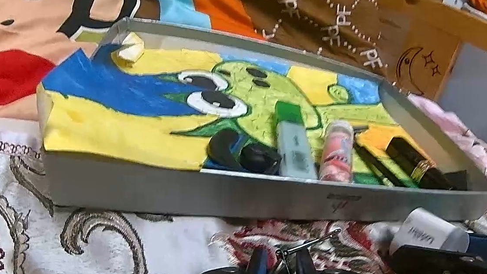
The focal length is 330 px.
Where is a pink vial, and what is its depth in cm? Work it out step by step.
Location: (337, 156)
Endpoints: (323, 149), (352, 152)
Size in pixels = √((352 - 323)² + (152 - 149)²) = 29 px
True size ≈ 2.2 cm
Depth = focal length · true size / size in pixels = 330 · 2.2 / 29 = 25.0 cm
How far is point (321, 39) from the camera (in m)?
0.452
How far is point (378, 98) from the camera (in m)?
0.433
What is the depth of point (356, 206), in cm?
20.7
